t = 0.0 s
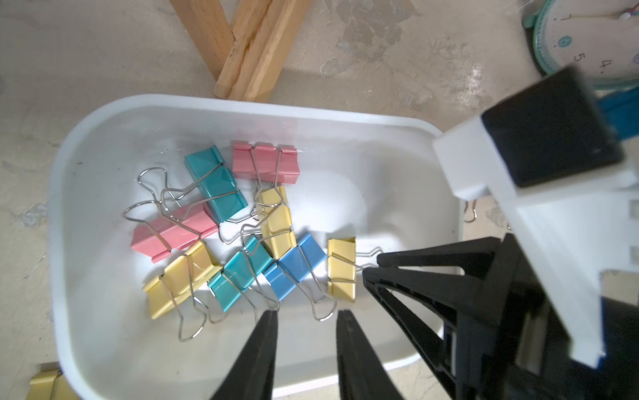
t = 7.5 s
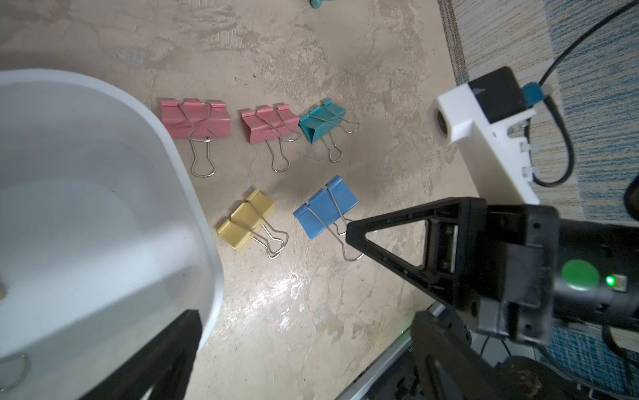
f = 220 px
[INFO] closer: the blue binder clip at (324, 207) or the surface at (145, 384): The surface at (145, 384).
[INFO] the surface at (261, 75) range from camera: 21.9 cm.
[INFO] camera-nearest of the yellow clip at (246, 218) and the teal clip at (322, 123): The yellow clip.
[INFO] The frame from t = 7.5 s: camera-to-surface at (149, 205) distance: 17.0 cm.
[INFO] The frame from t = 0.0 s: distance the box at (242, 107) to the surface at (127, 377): 16.5 cm.
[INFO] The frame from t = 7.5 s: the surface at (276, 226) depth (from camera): 22.0 cm.
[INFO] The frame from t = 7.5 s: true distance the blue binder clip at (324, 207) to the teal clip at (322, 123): 8.5 cm.
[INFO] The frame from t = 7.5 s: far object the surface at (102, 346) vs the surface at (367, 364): The surface at (367, 364).
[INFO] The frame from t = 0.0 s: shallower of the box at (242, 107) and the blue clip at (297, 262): The box.
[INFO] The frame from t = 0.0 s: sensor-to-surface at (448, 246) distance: 14.8 cm.
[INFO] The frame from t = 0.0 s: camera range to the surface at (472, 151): 8.0 cm.
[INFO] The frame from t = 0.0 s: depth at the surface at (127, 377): 13.5 cm.
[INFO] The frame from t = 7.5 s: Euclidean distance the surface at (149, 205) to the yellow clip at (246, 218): 7.3 cm.
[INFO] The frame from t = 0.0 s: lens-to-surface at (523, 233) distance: 7.3 cm.
